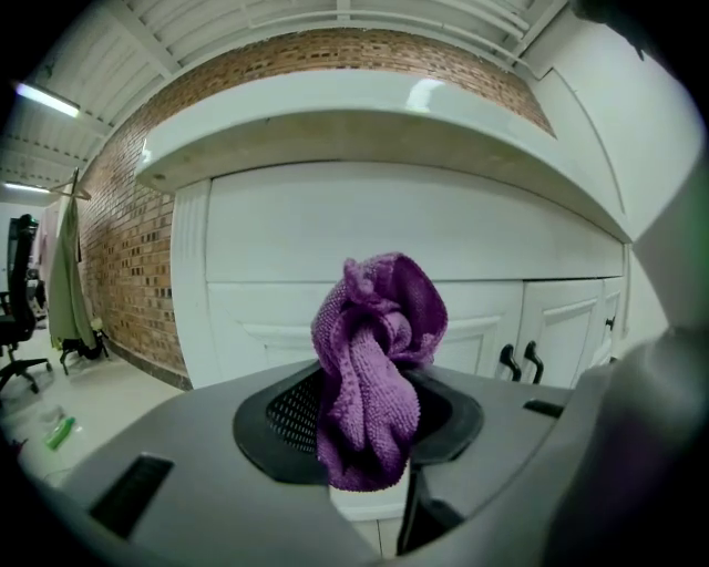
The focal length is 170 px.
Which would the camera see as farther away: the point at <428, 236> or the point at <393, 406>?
the point at <428, 236>

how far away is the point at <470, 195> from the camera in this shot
around 110 millimetres

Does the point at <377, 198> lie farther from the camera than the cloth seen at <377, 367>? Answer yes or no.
yes

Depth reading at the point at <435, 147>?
around 89 millimetres

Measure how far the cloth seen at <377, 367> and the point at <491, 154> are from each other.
around 157 millimetres

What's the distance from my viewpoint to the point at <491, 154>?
around 82 millimetres

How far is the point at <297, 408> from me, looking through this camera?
around 70 millimetres

